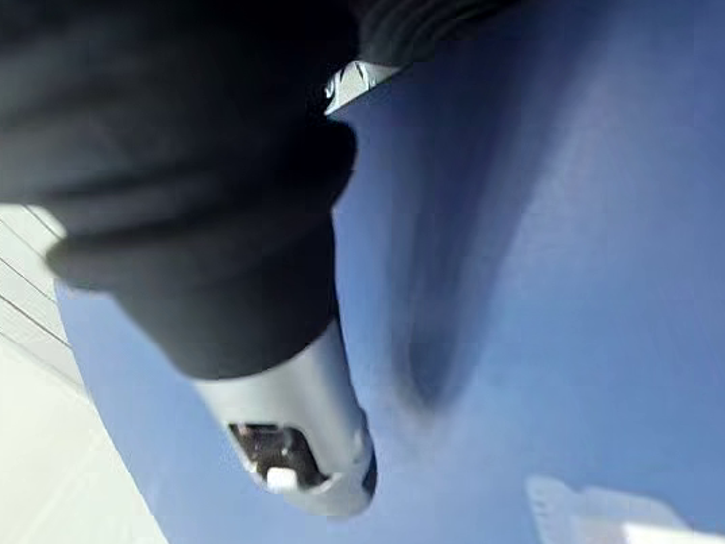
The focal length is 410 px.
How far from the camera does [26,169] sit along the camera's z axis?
0.070 m

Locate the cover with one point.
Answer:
(590, 292)

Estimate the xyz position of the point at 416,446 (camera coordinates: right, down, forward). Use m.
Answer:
(0.021, 0.070, 0.163)

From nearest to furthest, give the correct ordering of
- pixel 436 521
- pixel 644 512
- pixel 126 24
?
pixel 126 24, pixel 644 512, pixel 436 521

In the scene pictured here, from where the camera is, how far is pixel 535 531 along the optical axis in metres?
0.156

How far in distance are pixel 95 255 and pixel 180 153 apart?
26mm

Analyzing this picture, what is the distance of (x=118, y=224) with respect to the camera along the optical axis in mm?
76

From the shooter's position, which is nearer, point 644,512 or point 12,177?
point 12,177

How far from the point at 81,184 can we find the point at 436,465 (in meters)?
0.153

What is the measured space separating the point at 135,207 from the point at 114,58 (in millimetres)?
25

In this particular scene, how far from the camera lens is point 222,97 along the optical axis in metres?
0.079

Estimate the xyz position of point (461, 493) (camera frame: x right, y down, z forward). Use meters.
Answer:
(0.039, 0.089, 0.163)

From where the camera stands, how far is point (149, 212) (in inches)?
3.07

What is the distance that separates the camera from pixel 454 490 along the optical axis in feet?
0.536

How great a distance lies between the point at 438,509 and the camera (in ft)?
0.554

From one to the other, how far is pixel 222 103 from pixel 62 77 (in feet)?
0.088

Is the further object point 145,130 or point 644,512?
point 644,512

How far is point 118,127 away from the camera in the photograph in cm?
7.3
